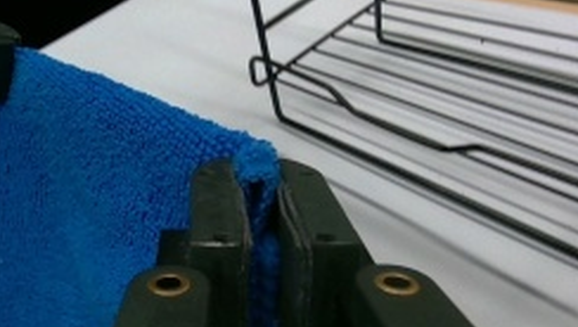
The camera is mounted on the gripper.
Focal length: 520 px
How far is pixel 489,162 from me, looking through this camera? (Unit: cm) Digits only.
28.3

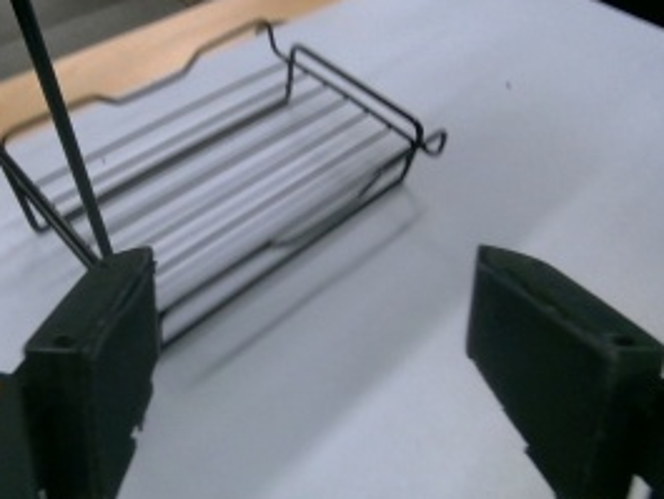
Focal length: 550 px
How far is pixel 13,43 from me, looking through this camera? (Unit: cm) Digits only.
139.7

